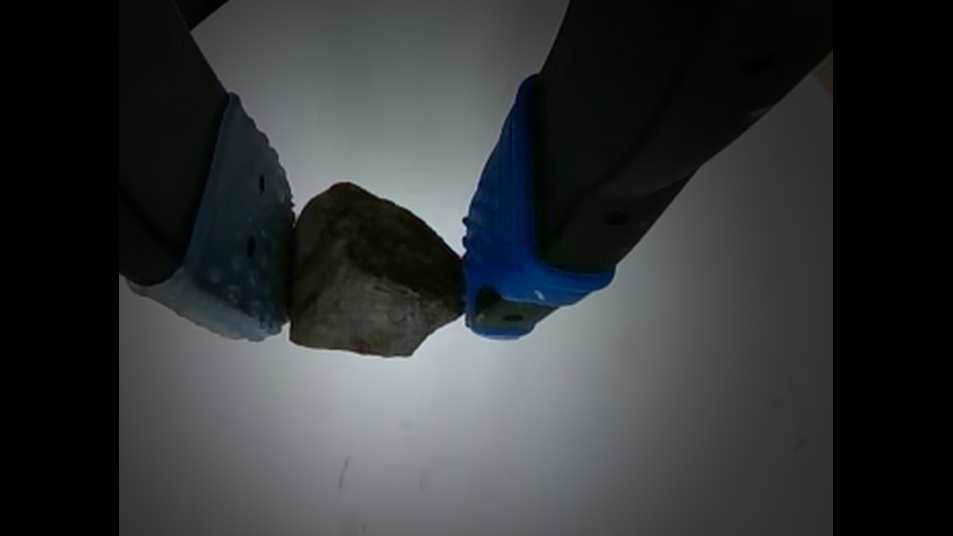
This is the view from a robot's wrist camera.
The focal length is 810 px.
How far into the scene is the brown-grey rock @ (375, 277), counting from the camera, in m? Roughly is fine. It's 0.12 m away.
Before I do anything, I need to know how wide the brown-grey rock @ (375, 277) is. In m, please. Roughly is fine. Somewhere near 0.03 m.
